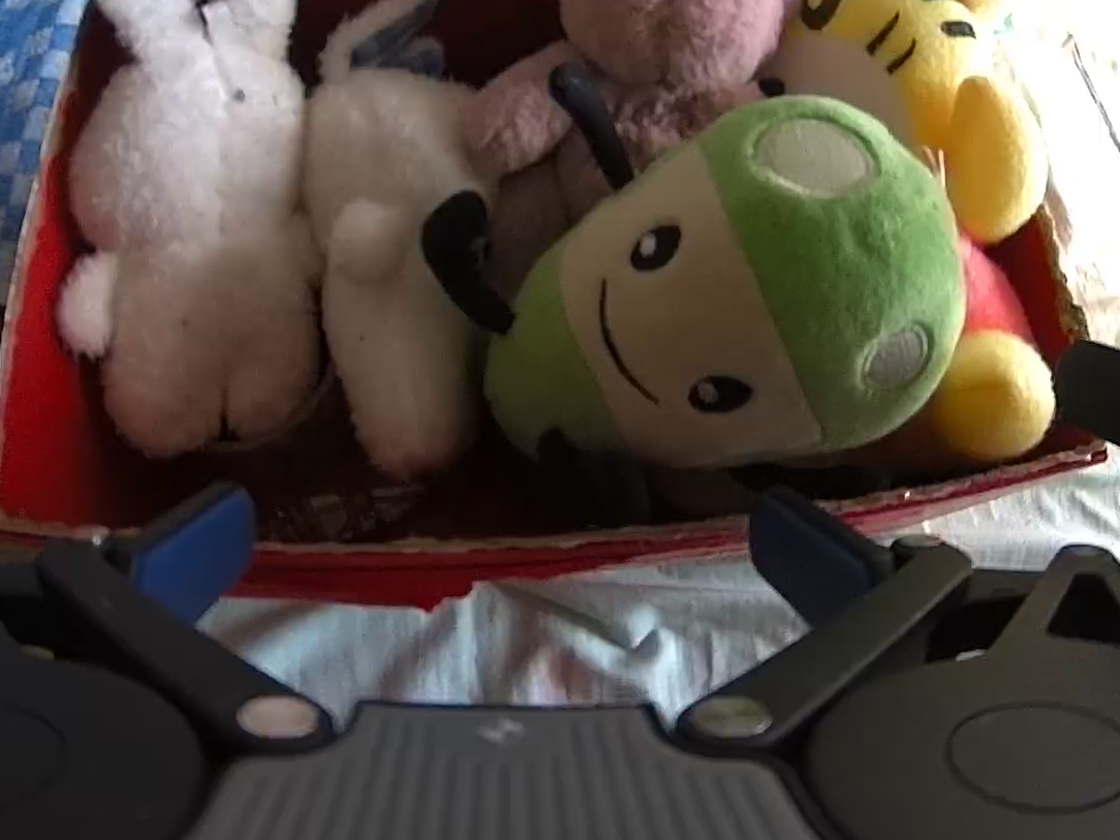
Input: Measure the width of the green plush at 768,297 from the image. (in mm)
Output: 72 millimetres.
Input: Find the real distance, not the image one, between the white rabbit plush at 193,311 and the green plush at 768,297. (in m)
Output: 0.152 metres.
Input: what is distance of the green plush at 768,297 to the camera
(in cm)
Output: 13.9 centimetres.
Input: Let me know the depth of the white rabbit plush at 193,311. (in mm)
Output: 204 millimetres.
